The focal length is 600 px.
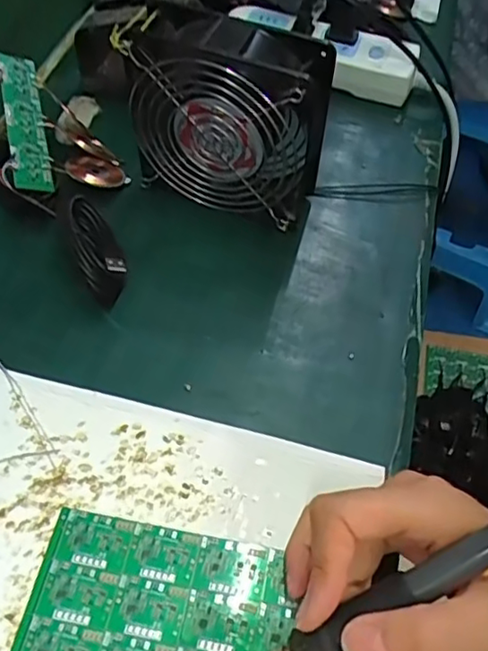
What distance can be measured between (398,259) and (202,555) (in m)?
0.233

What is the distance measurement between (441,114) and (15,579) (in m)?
0.451

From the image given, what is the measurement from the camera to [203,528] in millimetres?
303

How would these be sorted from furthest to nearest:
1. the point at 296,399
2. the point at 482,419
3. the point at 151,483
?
the point at 482,419 > the point at 296,399 > the point at 151,483

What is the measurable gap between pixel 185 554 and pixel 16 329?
170mm

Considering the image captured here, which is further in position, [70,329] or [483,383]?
[483,383]

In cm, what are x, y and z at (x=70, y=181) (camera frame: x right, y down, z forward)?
(-12.0, -9.9, 41.3)

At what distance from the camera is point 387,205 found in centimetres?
44.0

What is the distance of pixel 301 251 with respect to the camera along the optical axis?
407mm

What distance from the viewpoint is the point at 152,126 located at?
15.30 inches

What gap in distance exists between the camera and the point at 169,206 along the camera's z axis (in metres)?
0.424

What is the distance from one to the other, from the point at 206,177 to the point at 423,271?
159 millimetres

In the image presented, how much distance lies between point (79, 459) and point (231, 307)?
131mm

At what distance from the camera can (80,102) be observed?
48.6cm

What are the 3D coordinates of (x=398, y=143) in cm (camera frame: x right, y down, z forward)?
(12.4, -14.5, 47.4)

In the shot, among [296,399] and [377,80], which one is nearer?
[296,399]

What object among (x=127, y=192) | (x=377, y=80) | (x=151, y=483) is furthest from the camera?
(x=377, y=80)

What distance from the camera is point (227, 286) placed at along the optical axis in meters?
0.393

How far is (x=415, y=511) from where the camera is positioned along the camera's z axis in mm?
232

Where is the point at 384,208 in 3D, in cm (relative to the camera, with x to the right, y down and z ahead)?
(10.4, -8.7, 43.9)

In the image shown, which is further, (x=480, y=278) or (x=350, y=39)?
(x=480, y=278)

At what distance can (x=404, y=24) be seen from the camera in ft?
1.677

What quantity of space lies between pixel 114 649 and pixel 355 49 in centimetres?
46.6
